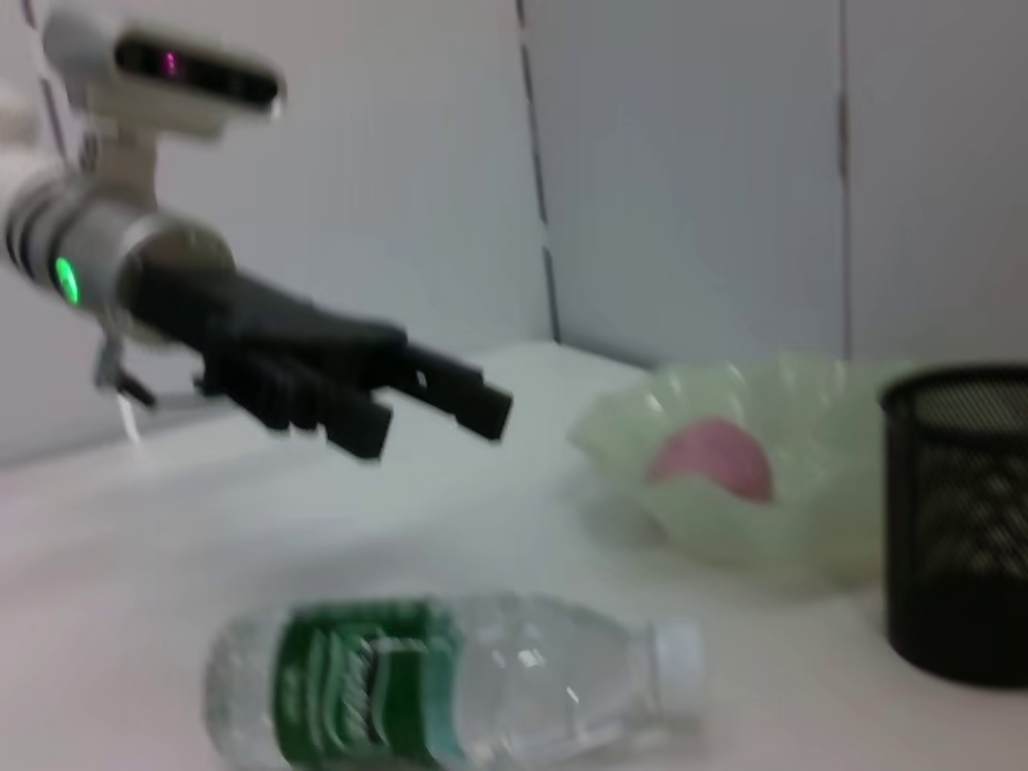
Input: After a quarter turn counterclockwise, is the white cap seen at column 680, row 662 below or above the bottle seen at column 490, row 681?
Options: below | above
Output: above
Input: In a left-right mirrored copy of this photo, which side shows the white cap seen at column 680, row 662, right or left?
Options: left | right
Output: left
